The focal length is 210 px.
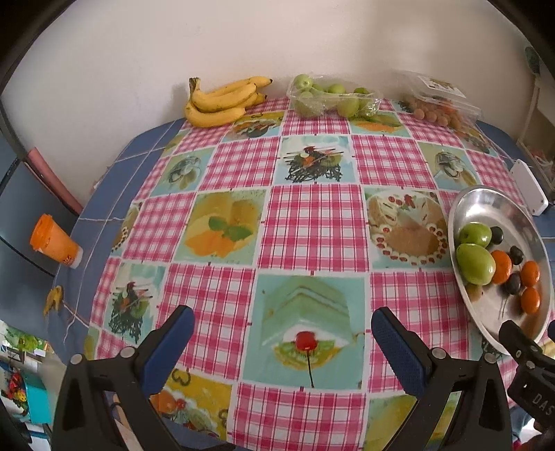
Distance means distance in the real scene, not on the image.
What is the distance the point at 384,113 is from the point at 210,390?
0.555 m

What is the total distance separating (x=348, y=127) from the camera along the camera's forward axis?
0.332m

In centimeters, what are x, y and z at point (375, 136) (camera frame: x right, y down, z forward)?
(16.4, -18.8, 31.1)

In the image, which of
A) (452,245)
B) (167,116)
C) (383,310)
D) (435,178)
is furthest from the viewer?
(167,116)

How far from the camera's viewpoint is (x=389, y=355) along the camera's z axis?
3.18 inches

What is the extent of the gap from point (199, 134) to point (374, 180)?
1.295 feet

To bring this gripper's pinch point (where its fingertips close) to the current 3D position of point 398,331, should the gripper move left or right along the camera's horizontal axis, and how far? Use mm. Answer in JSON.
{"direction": "right", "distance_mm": 51}

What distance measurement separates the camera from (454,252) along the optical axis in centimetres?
16.6

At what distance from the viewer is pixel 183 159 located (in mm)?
375

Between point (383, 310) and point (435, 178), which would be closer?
point (383, 310)

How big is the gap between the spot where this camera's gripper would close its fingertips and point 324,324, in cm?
8.5

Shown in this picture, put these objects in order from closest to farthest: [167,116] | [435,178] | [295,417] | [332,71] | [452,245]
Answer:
1. [295,417]
2. [452,245]
3. [435,178]
4. [332,71]
5. [167,116]

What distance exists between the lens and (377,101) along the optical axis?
0.976 feet

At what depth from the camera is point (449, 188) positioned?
23.9cm

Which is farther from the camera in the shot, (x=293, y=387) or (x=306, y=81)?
(x=306, y=81)

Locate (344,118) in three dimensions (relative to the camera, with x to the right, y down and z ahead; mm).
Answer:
(123, -246, 353)

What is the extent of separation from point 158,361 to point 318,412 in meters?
0.158

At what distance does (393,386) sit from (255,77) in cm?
60.2

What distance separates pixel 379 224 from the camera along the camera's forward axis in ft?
0.768

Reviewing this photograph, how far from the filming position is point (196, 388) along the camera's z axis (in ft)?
0.569

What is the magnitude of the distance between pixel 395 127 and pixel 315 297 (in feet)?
1.130

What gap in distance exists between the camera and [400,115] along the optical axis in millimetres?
349

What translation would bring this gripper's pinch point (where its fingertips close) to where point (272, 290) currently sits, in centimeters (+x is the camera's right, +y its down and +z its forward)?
(-0.9, 1.4, 8.7)

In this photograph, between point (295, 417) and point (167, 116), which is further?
point (167, 116)

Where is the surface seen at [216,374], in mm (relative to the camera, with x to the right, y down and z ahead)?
(-66, 133, 180)

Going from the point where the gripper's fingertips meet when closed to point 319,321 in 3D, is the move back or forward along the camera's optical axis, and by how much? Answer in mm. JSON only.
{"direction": "forward", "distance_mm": 63}

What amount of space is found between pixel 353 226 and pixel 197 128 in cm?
44.6
